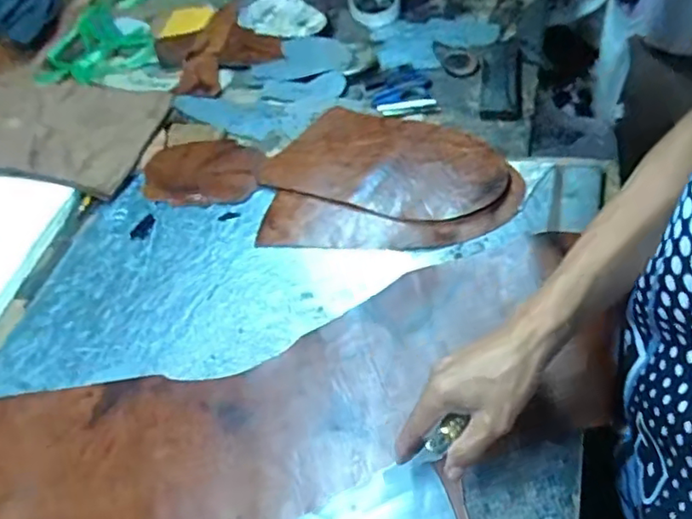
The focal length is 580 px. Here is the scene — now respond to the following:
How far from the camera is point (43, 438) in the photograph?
0.632 metres

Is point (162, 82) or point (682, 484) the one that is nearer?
point (682, 484)

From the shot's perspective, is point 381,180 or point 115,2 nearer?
point 381,180

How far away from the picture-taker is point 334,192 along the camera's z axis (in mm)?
718

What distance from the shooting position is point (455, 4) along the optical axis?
1.002 meters

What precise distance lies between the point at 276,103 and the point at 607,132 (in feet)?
1.979

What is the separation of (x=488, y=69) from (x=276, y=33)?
368 mm

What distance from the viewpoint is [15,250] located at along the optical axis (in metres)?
0.831

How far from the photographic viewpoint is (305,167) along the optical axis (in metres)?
0.757

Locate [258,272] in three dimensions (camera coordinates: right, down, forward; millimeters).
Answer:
(-93, 15, 694)

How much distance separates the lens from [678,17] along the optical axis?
183.4cm

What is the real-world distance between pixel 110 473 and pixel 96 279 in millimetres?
245

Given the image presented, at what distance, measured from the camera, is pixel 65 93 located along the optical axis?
94.9 cm

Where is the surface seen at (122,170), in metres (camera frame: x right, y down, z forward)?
(-0.273, -0.112, 0.807)

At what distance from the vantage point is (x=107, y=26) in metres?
1.122

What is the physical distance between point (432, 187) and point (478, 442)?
333 mm

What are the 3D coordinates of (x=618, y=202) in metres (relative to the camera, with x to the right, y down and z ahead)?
(0.214, -0.045, 0.427)

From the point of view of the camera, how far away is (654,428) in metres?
0.359

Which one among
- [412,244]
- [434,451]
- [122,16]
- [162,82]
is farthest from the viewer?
[122,16]

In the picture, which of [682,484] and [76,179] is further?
[76,179]

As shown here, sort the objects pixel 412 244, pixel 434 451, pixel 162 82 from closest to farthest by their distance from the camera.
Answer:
pixel 434 451 < pixel 412 244 < pixel 162 82

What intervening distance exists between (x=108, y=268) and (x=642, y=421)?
24.27 inches

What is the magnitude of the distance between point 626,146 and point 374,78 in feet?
4.737
